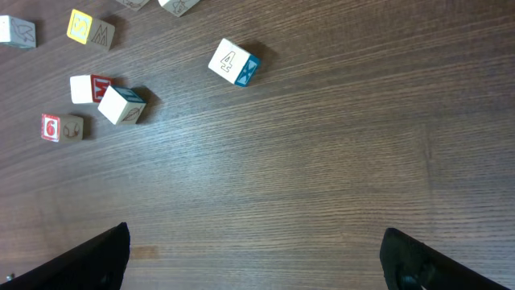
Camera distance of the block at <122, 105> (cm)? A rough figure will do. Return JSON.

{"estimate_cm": 27}

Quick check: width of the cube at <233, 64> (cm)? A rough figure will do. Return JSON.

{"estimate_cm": 4}

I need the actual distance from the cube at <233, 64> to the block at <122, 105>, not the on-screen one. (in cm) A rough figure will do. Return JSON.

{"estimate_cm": 13}

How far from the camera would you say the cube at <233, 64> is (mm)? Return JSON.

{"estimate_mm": 229}

